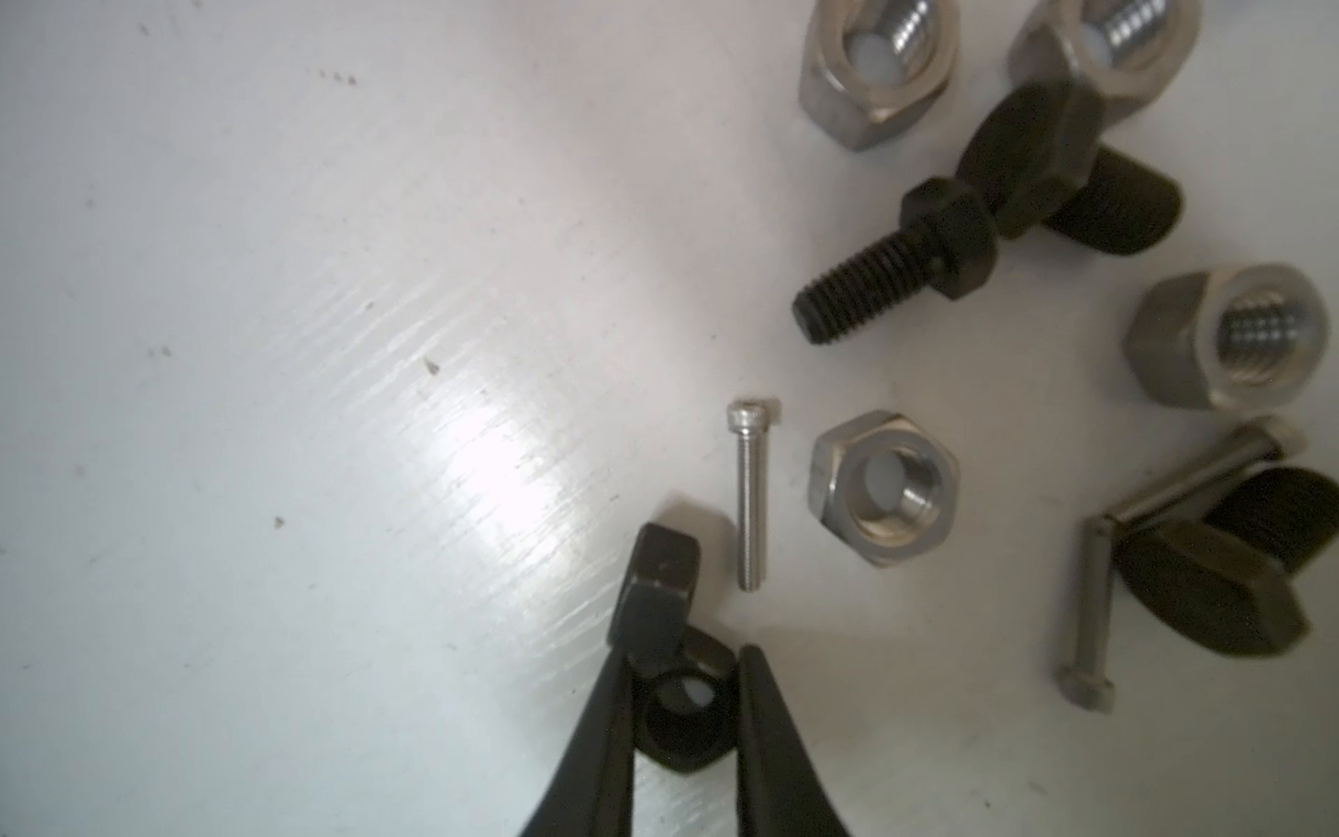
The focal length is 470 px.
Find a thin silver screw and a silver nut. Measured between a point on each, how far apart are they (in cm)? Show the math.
Thin silver screw: pixel (750, 492), depth ≈ 9.1 cm
Silver nut: pixel (884, 485), depth ≈ 9.4 cm
Offset in the image plane ≈ 2.7 cm
Depth offset = 9.4 - 9.1 = 0.3 cm
Distance = √(offset in the image plane² + depth offset²) = √(2.7² + 0.3²) = 2.7 cm
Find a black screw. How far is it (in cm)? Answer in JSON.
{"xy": [891, 260], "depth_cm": 8.1}
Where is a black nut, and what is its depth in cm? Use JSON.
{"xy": [684, 713], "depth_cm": 9.3}
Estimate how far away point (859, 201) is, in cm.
9.0
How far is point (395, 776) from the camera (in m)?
0.099
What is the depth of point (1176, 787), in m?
0.099
